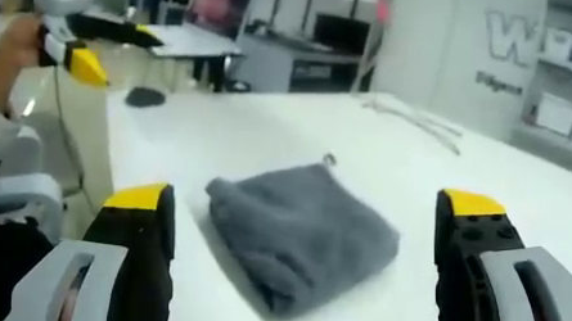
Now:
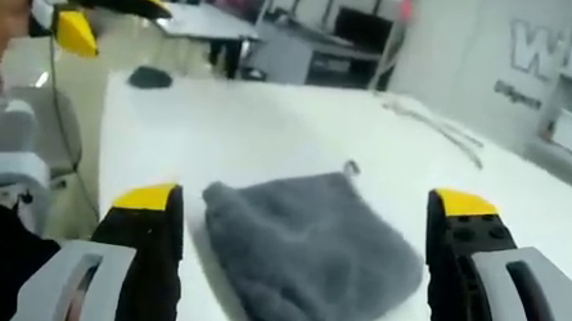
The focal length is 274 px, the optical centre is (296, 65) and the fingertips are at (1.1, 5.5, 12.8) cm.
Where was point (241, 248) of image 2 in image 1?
[242, 228]
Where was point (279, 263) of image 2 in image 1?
[275, 238]
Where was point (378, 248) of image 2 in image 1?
[355, 221]
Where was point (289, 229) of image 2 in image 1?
[281, 210]
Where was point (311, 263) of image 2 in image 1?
[301, 236]
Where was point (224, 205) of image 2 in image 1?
[225, 196]
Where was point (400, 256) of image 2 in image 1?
[373, 226]
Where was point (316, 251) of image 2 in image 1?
[304, 226]
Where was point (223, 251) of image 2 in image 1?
[227, 232]
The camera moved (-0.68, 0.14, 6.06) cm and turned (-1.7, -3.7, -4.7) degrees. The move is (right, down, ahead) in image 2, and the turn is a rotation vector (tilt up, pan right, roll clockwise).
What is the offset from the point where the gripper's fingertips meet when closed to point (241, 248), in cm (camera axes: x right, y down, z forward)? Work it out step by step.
In image 1: (242, 228)
Lens distortion: too large to triangulate
Estimated depth: about 18.4 cm
Right of the camera: about -4.6 cm
Down from the camera: about 15.1 cm
Offset = (right, down, depth) - fingertips = (-4.6, 15.1, 18.4) - (1.1, 5.5, 12.8) = (-5.7, 9.6, 5.6) cm
Between the fingers? no
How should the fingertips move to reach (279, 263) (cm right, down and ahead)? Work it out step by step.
In image 1: (275, 238)
Lens distortion: too large to triangulate
Estimated depth: about 17.5 cm
Right of the camera: about -1.4 cm
Down from the camera: about 15.8 cm
Offset = (right, down, depth) - fingertips = (-1.4, 15.8, 17.5) - (1.1, 5.5, 12.8) = (-2.5, 10.3, 4.7) cm
Between the fingers? no
